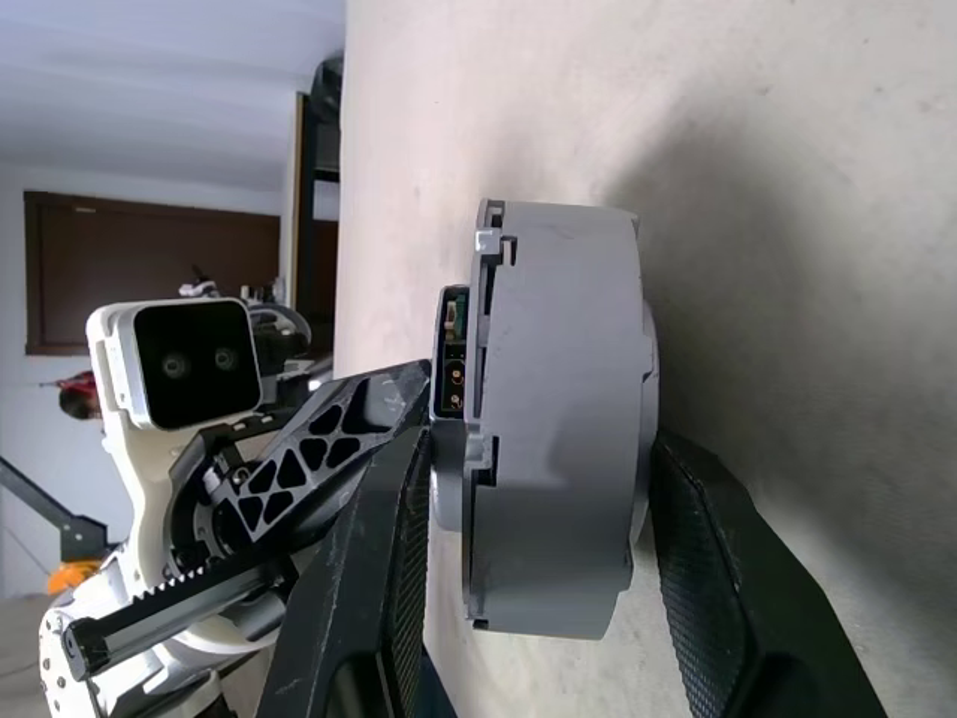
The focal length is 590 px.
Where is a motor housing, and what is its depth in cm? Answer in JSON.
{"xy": [562, 404], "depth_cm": 8.2}
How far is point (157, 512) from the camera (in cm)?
17.2
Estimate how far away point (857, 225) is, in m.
0.086
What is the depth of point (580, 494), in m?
0.083
